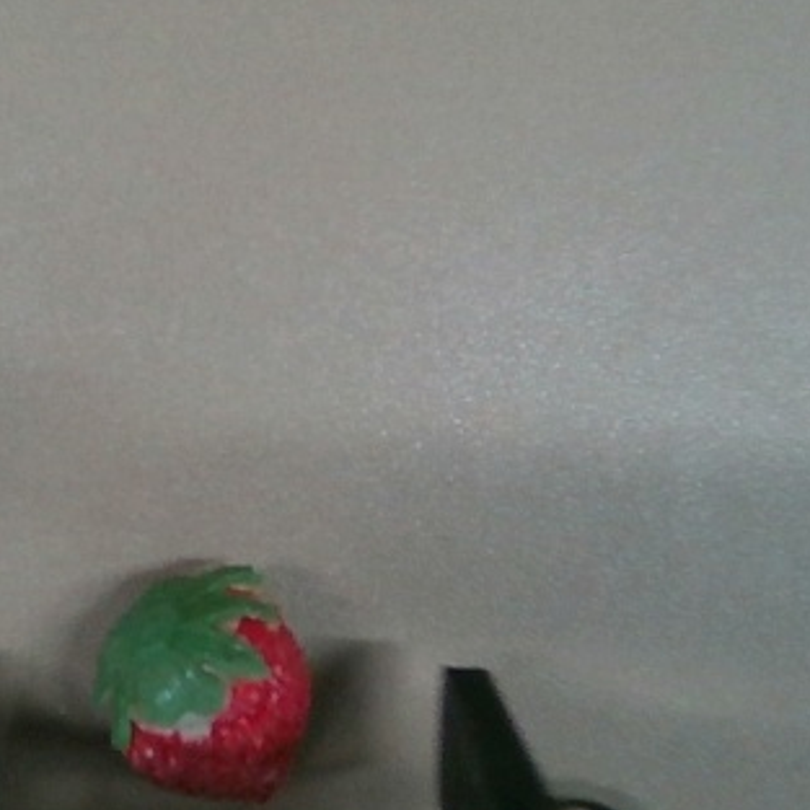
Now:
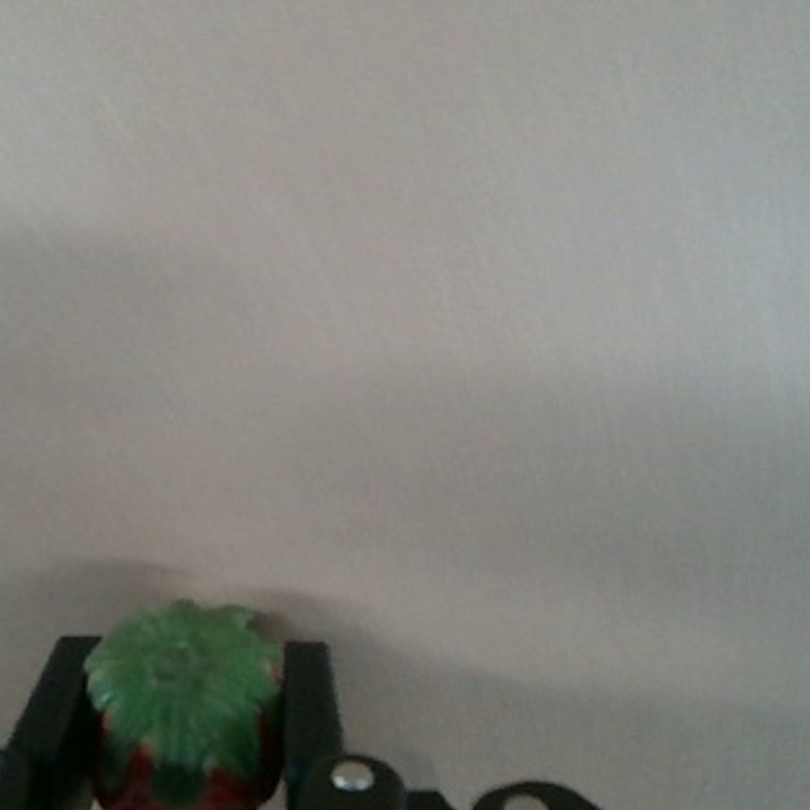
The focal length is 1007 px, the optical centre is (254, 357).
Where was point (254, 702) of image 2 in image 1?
moved
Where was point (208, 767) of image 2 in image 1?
moved
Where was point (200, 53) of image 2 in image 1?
out of view
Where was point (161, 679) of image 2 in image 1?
moved
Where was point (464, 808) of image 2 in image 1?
on the gripper
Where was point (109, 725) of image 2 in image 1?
moved
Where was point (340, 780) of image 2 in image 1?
on the gripper
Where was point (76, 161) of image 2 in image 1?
out of view
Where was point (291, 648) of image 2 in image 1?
on the gripper
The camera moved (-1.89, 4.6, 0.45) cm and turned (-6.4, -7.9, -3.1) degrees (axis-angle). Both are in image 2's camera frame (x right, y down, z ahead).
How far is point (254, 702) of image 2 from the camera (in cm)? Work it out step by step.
Same point in image 1: it moved, so can't triangulate
Depth by eye ≈ 13.4 cm
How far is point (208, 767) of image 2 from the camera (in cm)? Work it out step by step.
Same point in image 1: it moved, so can't triangulate
Depth by eye ≈ 12.8 cm
